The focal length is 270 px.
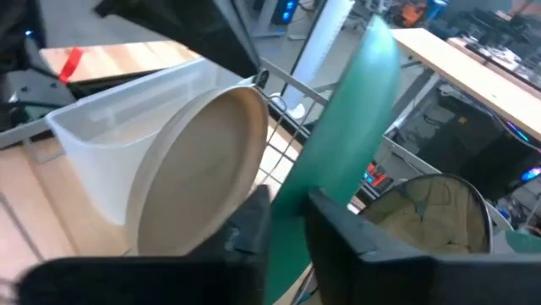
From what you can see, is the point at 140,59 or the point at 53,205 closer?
the point at 53,205

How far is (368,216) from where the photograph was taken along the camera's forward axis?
11.87 inches

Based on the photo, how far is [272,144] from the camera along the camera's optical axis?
0.454 metres

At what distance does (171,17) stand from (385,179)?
128.2 centimetres

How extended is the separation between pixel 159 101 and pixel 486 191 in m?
2.577

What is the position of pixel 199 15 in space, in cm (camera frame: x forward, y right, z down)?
(12.8, -3.2, -6.2)

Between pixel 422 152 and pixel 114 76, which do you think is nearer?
pixel 114 76

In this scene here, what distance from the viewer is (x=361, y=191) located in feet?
1.412

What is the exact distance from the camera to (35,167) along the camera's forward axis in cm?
29.5

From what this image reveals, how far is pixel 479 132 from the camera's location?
1883mm

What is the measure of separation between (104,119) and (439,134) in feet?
7.262

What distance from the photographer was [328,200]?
0.090 m

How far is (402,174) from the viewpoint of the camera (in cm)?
198.1

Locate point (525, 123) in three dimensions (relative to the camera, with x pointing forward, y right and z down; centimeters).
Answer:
(126.1, 118.8, -12.0)

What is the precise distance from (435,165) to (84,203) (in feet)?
7.752

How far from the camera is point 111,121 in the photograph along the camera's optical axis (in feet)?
0.790

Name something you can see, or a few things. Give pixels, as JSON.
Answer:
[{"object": "whitish plate", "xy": [207, 161]}]

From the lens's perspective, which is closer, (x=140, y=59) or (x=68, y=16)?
(x=140, y=59)
